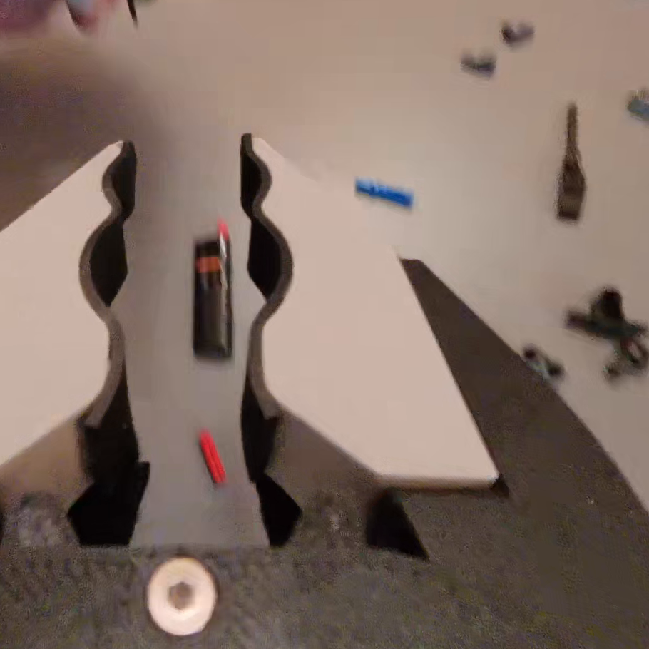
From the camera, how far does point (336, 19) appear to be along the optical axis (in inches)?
11.24

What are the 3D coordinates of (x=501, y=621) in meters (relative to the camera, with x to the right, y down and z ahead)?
(0.013, 0.023, 0.059)

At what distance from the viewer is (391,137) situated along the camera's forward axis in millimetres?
259

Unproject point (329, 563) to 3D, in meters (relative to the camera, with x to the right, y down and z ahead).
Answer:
(-0.001, 0.020, 0.059)

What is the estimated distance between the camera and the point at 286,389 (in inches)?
3.01

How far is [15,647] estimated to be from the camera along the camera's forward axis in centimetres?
4.8

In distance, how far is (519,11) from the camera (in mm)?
291

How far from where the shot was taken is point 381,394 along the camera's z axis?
79mm

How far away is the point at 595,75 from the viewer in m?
0.28

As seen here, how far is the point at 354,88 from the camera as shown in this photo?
269 mm

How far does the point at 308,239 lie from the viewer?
9.9cm
